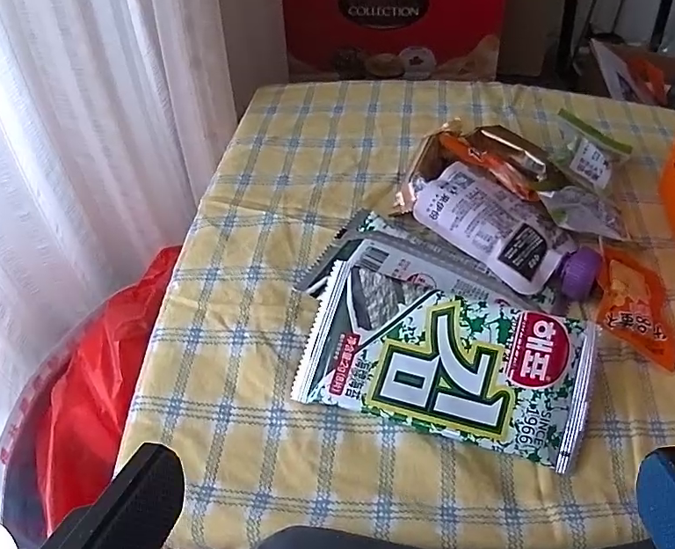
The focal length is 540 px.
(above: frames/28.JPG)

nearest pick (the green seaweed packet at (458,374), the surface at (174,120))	The green seaweed packet at (458,374).
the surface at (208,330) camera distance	0.31m.
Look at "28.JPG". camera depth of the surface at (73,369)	0.43m.
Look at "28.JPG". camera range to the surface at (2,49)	0.32m.
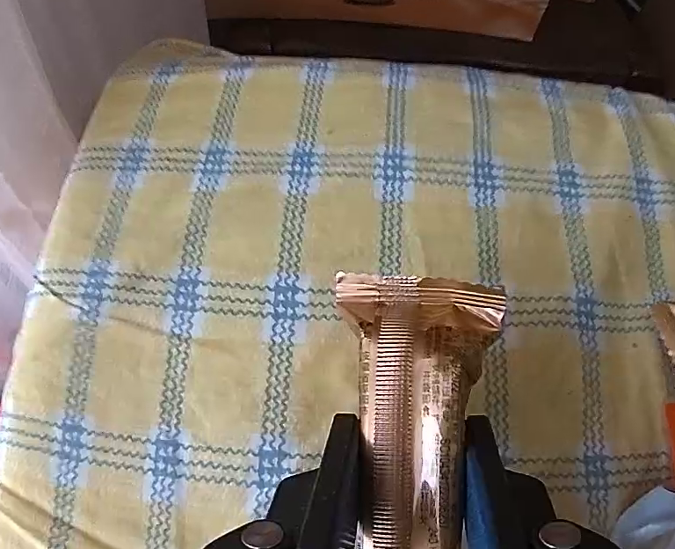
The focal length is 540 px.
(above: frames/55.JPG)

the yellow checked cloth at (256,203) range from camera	0.16m.
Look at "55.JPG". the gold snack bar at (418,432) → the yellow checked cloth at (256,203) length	0.09m.
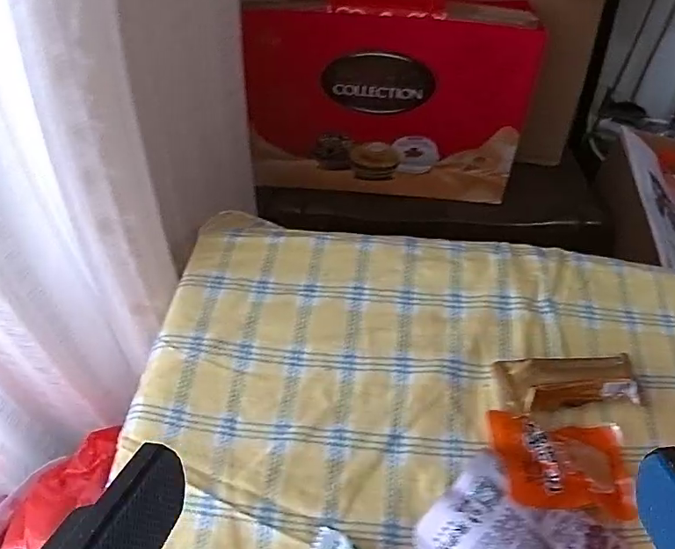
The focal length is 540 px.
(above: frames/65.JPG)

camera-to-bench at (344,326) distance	0.31m.
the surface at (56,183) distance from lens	0.26m.
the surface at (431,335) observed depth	0.30m.
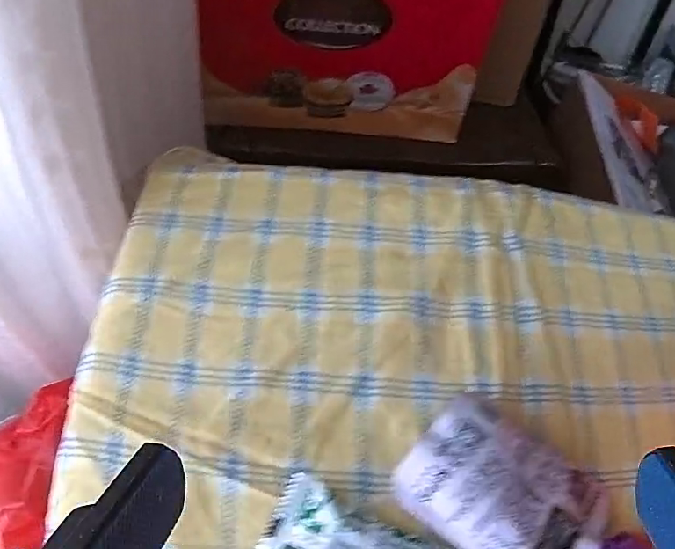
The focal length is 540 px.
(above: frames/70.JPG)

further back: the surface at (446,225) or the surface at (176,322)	The surface at (446,225).
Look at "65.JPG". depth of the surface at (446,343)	0.30m.
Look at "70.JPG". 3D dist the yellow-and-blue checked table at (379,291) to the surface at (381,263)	0.02m.
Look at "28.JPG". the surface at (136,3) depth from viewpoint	0.35m.
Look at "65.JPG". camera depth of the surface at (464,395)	0.28m.
